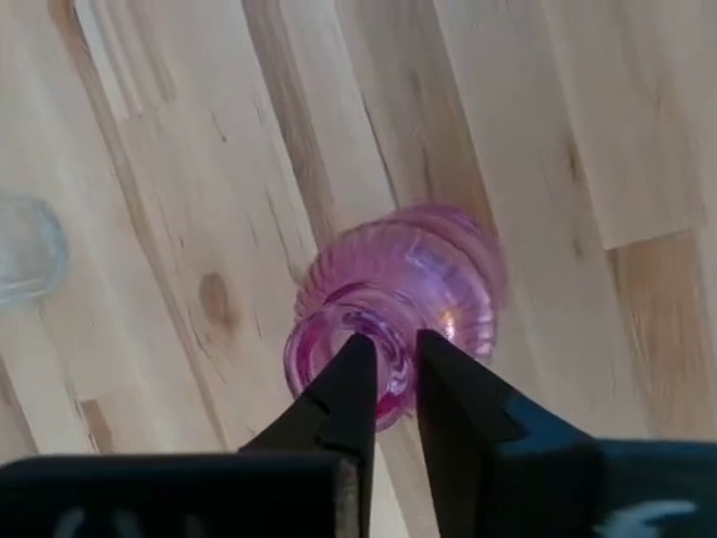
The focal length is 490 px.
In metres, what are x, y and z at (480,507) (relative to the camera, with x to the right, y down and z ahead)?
(0.017, 0.033, 0.067)

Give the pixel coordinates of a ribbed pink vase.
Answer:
(404, 311)

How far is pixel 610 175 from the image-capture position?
0.220m

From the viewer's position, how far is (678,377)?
0.229 meters

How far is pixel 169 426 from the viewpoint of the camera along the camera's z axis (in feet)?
0.936

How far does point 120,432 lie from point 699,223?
330 mm

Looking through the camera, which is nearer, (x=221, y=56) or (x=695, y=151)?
(x=695, y=151)

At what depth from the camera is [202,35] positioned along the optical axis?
0.243 metres

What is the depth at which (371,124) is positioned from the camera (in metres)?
0.236

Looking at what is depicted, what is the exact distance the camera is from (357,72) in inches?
9.16

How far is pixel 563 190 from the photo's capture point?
22.5 cm

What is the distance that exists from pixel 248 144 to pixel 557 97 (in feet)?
0.491

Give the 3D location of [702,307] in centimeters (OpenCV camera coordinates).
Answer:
(15.7, 1.7, 22.2)

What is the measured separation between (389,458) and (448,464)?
19.5cm

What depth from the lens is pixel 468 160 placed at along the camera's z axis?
23.0 centimetres

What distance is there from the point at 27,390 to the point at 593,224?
341 millimetres

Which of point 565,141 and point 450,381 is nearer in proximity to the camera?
point 450,381
